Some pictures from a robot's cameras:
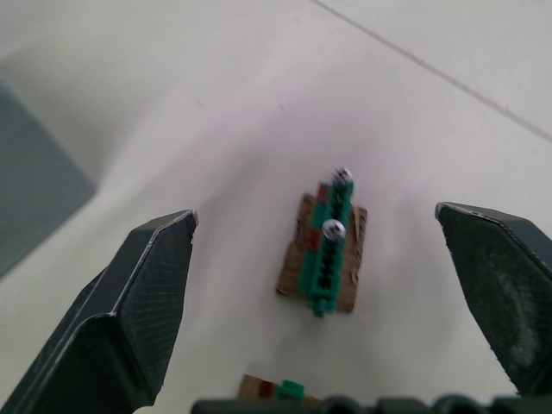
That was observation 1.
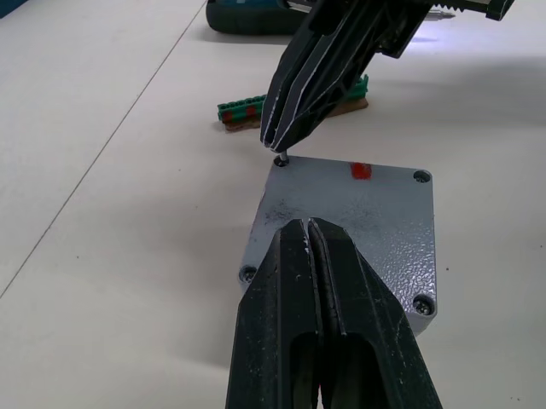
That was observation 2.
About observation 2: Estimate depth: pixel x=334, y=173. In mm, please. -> Looks like 143mm.
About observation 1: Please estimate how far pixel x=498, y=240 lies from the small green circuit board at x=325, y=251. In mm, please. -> Estimated: 52mm.
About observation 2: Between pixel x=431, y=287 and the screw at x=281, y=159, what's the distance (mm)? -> Estimated: 76mm.
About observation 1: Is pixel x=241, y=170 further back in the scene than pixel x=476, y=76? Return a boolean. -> false
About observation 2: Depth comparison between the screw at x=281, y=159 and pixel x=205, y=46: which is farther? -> It's pixel x=205, y=46.
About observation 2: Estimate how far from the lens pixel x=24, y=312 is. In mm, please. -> Pixel x=24, y=312 sits about 173mm away.
